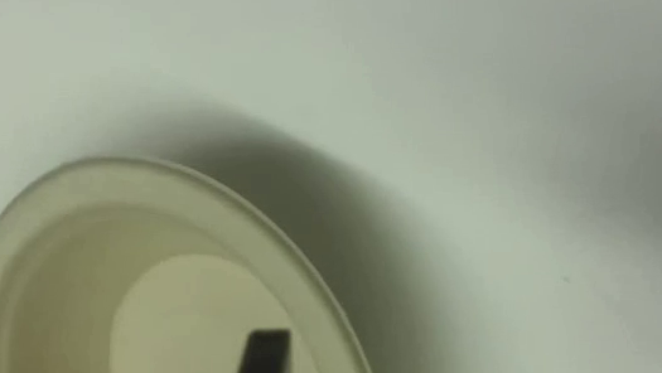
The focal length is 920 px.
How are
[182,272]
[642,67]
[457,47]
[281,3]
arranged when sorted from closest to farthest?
1. [642,67]
2. [457,47]
3. [281,3]
4. [182,272]

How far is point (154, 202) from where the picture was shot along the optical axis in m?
0.250

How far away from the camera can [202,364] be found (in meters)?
0.297

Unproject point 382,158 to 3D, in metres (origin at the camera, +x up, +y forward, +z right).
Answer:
(0.008, 0.255, 0.014)

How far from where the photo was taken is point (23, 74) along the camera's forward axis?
319mm

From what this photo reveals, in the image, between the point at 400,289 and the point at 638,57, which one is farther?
the point at 400,289

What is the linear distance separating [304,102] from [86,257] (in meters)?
0.086

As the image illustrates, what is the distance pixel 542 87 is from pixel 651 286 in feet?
0.183

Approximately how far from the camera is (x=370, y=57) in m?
0.252

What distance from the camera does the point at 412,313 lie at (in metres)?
0.257

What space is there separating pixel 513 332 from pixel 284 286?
0.063m

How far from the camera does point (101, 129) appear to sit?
0.305 meters

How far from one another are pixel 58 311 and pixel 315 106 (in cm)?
11.2

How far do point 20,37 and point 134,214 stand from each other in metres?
0.092

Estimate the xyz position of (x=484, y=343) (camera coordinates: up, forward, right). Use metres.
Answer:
(-0.043, 0.248, 0.042)

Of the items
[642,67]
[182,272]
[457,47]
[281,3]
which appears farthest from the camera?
[182,272]

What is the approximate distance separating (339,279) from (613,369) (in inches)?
3.19

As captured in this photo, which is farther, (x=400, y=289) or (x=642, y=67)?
(x=400, y=289)

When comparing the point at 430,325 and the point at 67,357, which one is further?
the point at 67,357

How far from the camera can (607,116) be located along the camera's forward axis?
8.77 inches

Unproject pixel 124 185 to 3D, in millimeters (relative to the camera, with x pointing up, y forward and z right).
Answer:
(0, 254, -56)

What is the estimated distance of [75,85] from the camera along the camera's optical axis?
1.009 feet

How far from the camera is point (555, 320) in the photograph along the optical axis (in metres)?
0.237
